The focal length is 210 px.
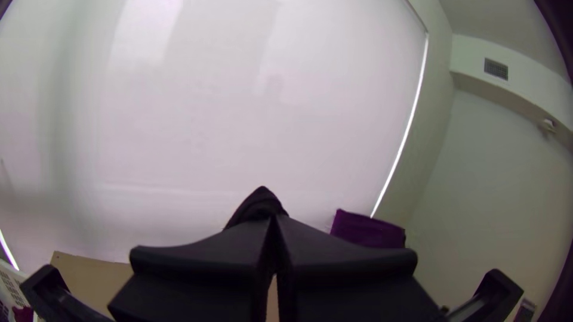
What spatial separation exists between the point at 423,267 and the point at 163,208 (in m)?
2.034

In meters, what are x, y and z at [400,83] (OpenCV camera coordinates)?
(0.587, -0.375, 0.758)

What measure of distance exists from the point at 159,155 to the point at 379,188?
3.349 feet

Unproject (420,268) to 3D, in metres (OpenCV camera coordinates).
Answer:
(1.359, 0.948, 1.345)

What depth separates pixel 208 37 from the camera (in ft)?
1.277

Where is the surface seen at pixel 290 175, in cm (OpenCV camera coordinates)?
(5.8, 3.5, 66.0)

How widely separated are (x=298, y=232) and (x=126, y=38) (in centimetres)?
49.9

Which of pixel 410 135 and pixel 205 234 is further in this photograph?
pixel 410 135

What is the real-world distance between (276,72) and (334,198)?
1.843 ft

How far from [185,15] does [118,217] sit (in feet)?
1.794

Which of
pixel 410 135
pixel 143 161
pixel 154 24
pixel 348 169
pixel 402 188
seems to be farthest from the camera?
pixel 402 188

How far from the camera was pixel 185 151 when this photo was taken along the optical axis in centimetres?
47.8

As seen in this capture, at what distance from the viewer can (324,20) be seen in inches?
19.26

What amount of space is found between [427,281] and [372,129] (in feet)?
5.330

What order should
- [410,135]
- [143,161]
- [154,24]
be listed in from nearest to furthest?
1. [154,24]
2. [143,161]
3. [410,135]

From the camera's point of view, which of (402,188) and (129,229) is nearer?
(129,229)

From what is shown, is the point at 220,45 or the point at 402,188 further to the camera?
the point at 402,188

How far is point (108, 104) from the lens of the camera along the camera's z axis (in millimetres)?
339

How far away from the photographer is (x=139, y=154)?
42.3 cm

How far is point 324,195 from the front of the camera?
787 millimetres

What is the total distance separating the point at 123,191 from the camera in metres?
0.431

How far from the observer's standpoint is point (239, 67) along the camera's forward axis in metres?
0.454

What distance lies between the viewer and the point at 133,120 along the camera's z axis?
386 millimetres
